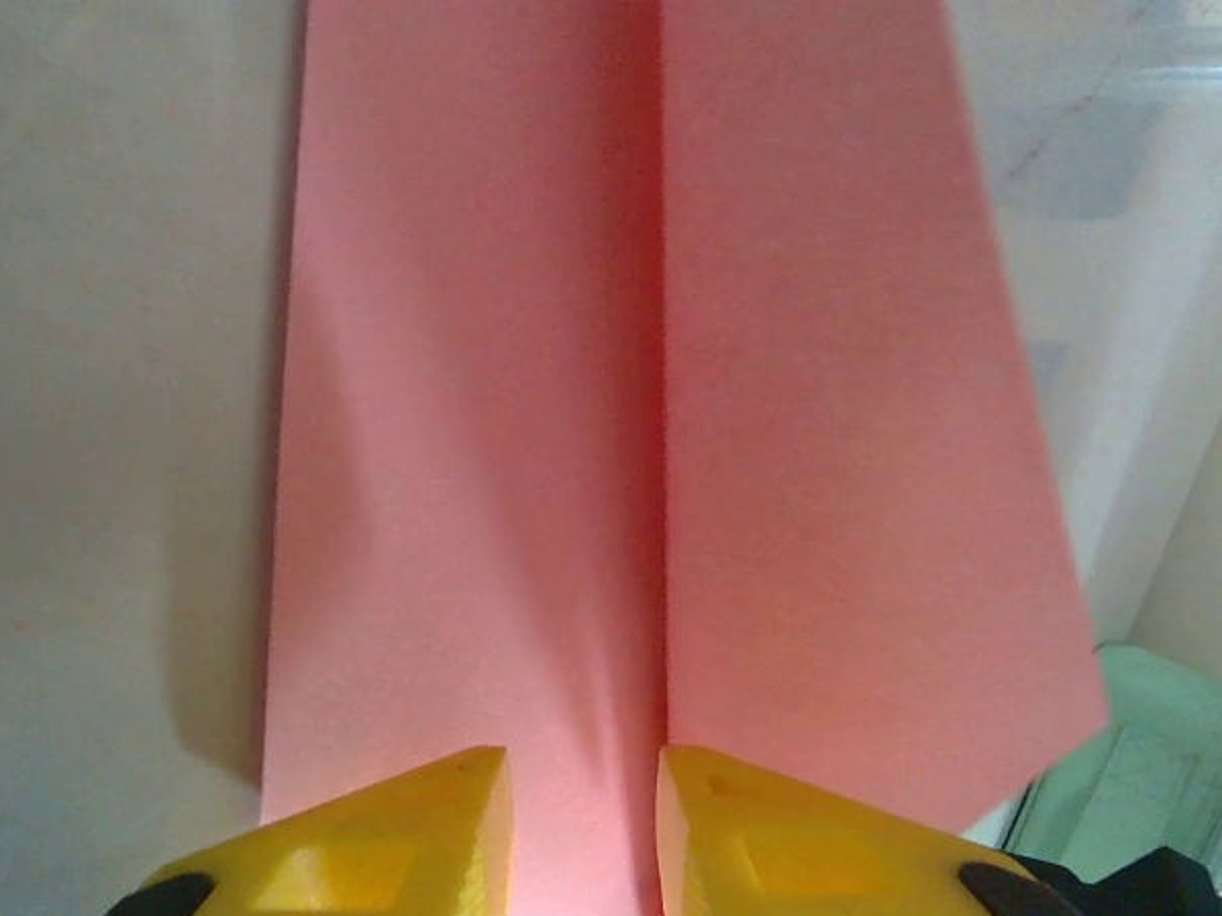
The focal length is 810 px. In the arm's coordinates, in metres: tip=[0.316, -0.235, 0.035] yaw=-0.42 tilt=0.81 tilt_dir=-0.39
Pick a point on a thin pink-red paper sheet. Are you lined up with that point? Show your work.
Thin pink-red paper sheet: at (502, 406)
Going straight down, the gripper lands at: (490, 721)
Error right in the image ~ 0.006 m
Error up in the image ~ 0.041 m
Image right, in the arm's axes = (cos(yaw), sin(yaw)) = (cos(-0.42), sin(-0.42)) = (0.913, -0.408)
Image up, in the arm's axes = (-sin(yaw), cos(yaw)) = (0.408, 0.913)
Move = error right * image right + error up * image up = 0.006 * (0.913, -0.408) + 0.041 * (0.408, 0.913) = (0.022, 0.035) m
Goal = tip + move = (0.316, -0.235) + (0.022, 0.035) = (0.338, -0.200) m
Length of the move = sqrt(0.022**2 + 0.035**2) = 0.041 m
Lined up (within 0.02 m)? 0.041 >= 0.02, so no
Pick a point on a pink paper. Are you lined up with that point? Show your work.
Pink paper: at (472, 566)
Going straight down, the gripper lands at: (490, 721)
Error right in the image ~ -0.001 m
Error up in the image ~ 0.024 m
Image right, in the arm's axes = (cos(yaw), sin(yaw)) = (cos(-0.42), sin(-0.42)) = (0.913, -0.408)
Image up, in the arm's axes = (-sin(yaw), cos(yaw)) = (0.408, 0.913)
Move = error right * image right + error up * image up = -0.001 * (0.913, -0.408) + 0.024 * (0.408, 0.913) = (0.009, 0.022) m
Goal = tip + move = (0.316, -0.235) + (0.009, 0.022) = (0.325, -0.213) m
Length of the move = sqrt(0.009**2 + 0.022**2) = 0.024 m
Lined up (within 0.02 m)? 0.024 >= 0.02, so no
